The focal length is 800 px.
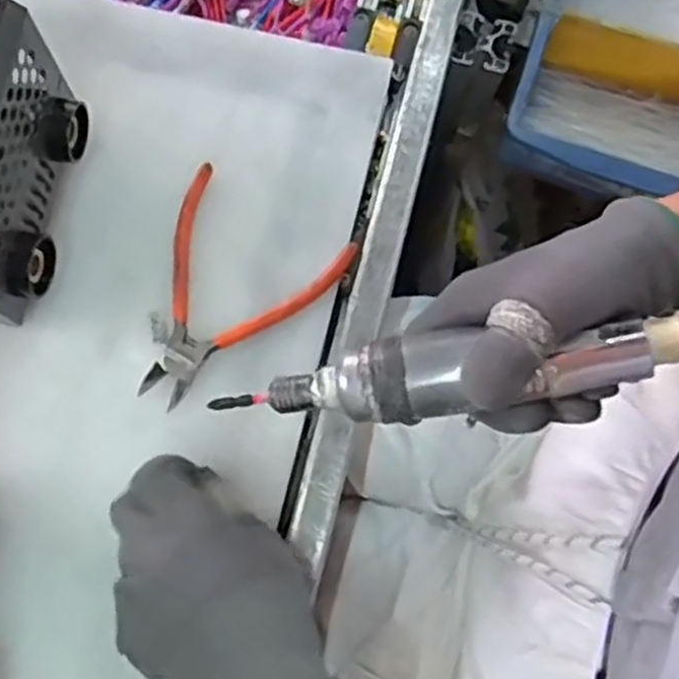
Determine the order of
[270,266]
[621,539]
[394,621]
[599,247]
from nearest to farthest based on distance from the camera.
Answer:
[599,247], [621,539], [270,266], [394,621]

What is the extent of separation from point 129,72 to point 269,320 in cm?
19.3

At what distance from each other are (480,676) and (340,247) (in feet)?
0.836

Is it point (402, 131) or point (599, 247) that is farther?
point (402, 131)

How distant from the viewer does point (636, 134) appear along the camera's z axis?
622 mm

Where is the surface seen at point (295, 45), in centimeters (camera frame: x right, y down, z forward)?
(-3.0, -20.0, 52.3)

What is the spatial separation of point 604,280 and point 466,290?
65 mm

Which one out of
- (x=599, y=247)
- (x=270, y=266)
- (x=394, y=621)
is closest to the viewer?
(x=599, y=247)

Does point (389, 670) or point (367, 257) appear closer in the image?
point (367, 257)

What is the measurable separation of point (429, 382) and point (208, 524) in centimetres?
12.8

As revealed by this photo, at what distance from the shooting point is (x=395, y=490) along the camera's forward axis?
23.47 inches

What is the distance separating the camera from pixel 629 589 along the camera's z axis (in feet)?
1.323

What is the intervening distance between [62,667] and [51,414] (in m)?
0.134

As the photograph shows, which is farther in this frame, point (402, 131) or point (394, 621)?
point (394, 621)

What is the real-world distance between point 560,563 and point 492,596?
0.048 metres

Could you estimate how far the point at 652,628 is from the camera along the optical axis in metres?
0.372

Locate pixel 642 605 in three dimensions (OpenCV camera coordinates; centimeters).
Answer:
(13.5, 11.7, 38.3)

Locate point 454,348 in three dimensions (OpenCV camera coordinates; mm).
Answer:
(54, 3, 388)

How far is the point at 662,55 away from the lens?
0.576m

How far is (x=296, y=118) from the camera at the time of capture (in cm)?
50.1

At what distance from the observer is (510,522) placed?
0.496m

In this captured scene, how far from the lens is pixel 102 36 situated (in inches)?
20.17

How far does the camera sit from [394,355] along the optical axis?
1.290 ft
